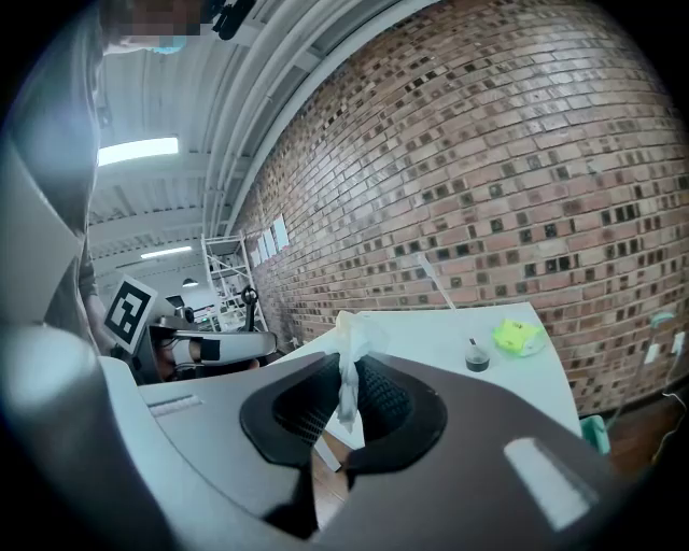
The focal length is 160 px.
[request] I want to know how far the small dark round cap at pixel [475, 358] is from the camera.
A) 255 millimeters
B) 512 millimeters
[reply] A
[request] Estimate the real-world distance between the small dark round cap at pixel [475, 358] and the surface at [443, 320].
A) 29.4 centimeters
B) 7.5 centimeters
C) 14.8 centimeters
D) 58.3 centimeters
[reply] A
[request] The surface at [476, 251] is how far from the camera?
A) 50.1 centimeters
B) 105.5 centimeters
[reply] A
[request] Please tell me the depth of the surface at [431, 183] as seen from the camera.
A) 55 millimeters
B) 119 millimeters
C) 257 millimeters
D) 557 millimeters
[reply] D
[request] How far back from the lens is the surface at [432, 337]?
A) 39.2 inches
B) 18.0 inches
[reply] B
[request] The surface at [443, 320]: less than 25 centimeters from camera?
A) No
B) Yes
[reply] A
